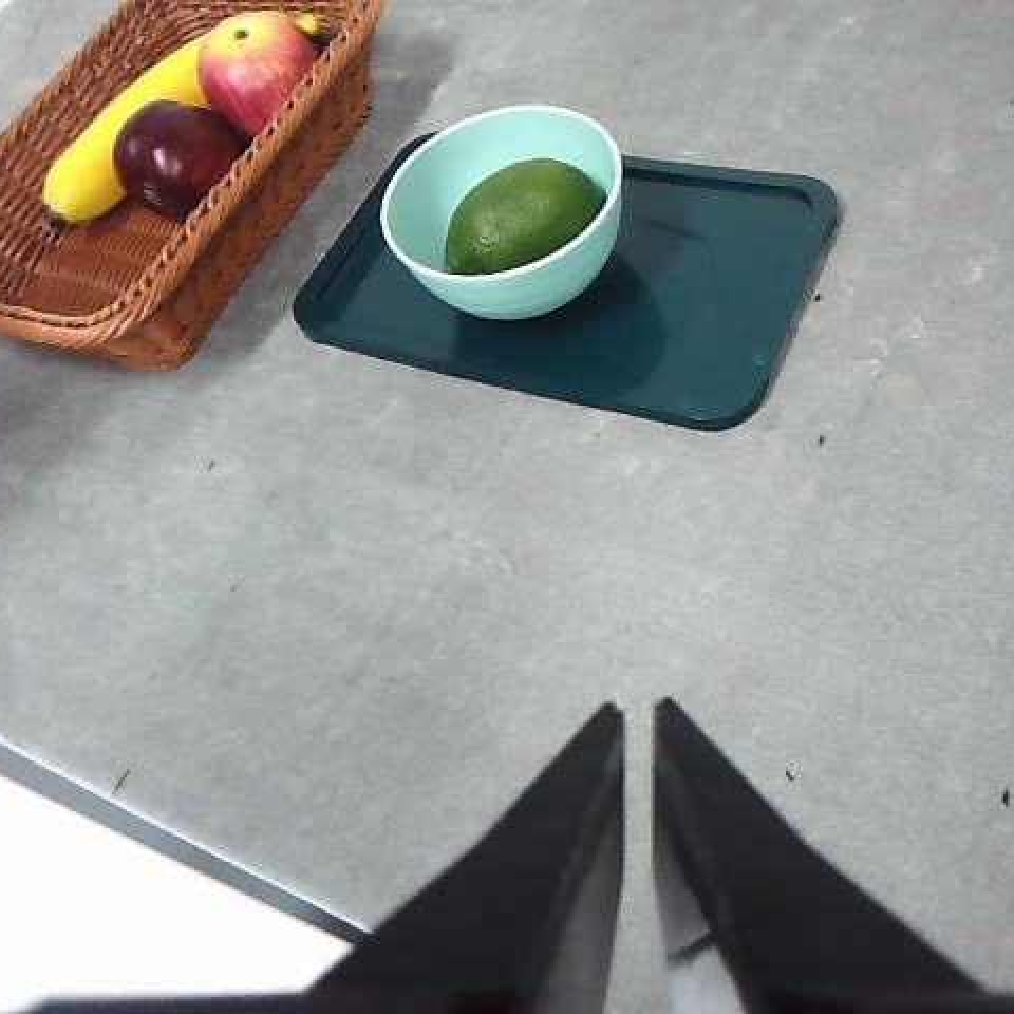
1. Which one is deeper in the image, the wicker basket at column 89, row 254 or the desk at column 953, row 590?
The more distant is the wicker basket.
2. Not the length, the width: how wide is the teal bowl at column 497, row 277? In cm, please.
roughly 11.6 centimeters
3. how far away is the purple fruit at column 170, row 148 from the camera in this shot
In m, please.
That's 0.525 meters.
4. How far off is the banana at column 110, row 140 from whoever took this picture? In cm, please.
The camera is 55.6 centimeters from the banana at column 110, row 140.
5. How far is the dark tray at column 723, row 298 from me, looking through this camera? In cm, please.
47.4 centimeters.
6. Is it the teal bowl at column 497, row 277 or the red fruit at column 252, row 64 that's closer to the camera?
Going with the teal bowl.
